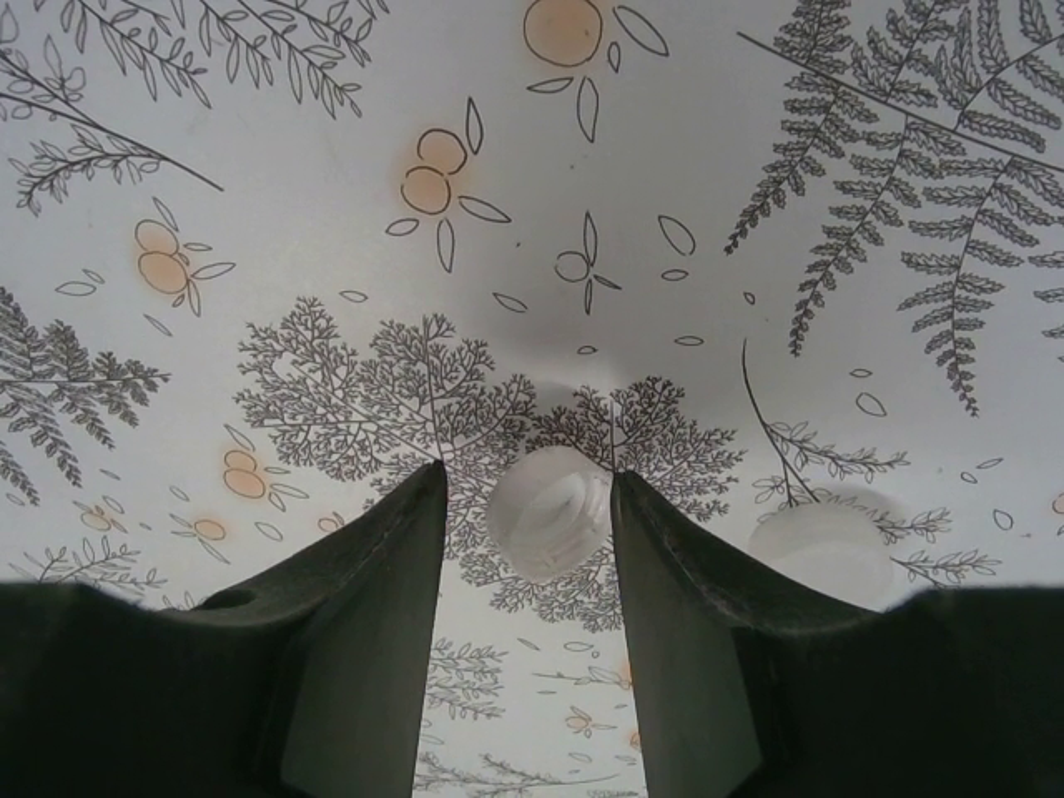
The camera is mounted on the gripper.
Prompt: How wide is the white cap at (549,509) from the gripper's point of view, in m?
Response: Around 0.031 m, I'd say.

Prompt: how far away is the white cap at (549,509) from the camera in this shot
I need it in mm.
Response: 140 mm, roughly.

